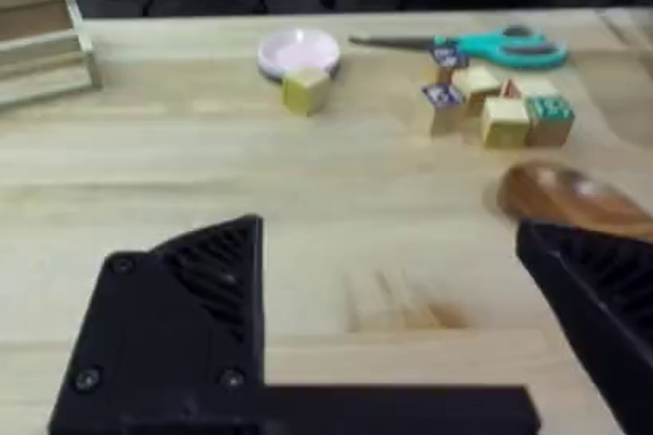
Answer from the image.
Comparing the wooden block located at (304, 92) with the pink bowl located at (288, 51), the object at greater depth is the pink bowl.
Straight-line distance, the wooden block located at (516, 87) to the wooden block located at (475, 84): 1.3 inches.
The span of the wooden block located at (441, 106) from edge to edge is 1.3 inches.
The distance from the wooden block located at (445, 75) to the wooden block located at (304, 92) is 5.2 inches.
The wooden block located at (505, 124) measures 1.3 inches across.
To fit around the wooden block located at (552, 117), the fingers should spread 1.3 inches.
